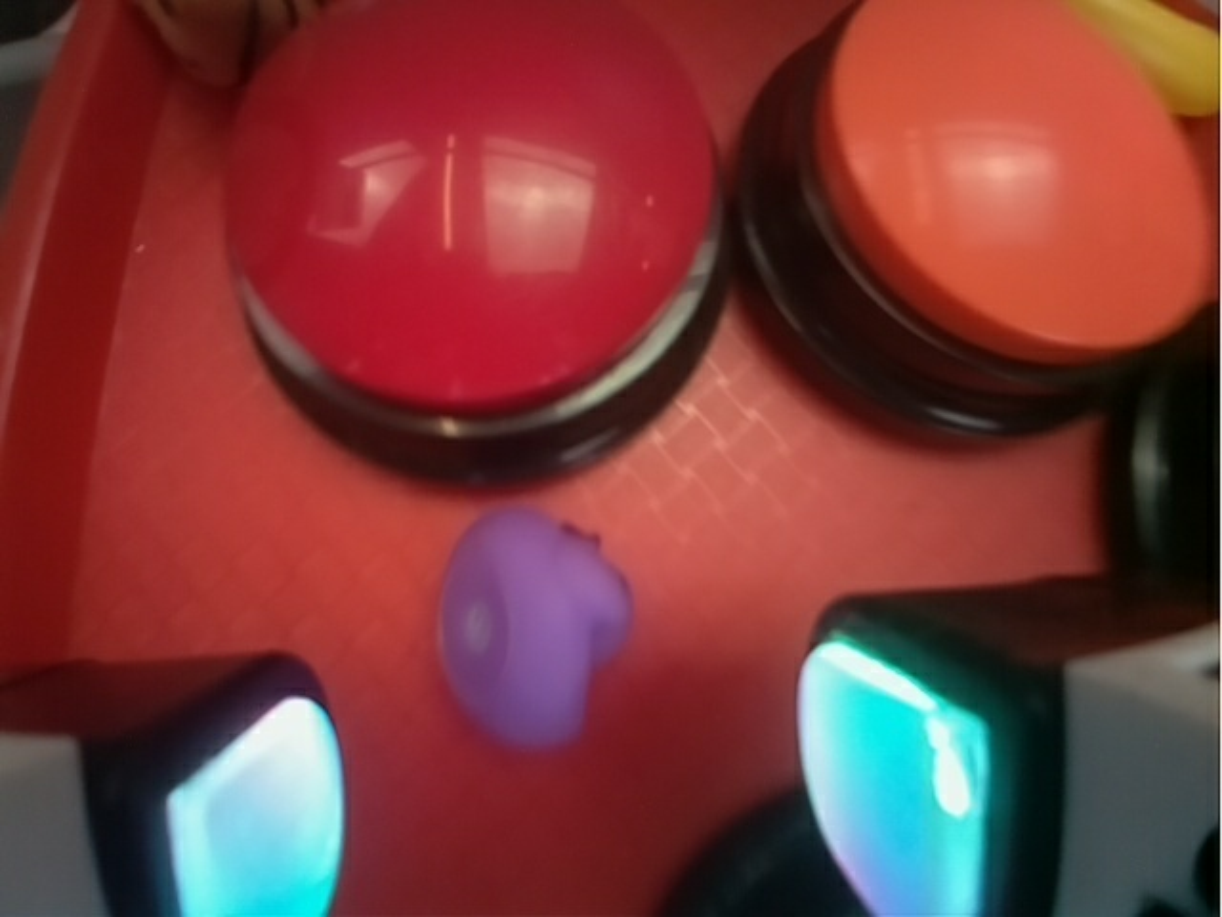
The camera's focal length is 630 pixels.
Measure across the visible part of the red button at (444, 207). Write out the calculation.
Real size ≈ 6.7 cm
Endpoints: (228, 207), (713, 207)
Size in pixels = 713 - 228 = 485 px
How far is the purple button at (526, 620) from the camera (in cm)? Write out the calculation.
Real size ≈ 3.0 cm
Endpoints: (477, 722), (571, 530)
Size in pixels = sqrt((571 - 477)^2 + (722 - 530)^2) = 214 px
Depth = focal length * real size / size in pixels = 630 * 3.0 / 214 = 8.8 cm
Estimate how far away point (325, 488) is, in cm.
11.0
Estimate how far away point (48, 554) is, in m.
0.102
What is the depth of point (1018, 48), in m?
0.089
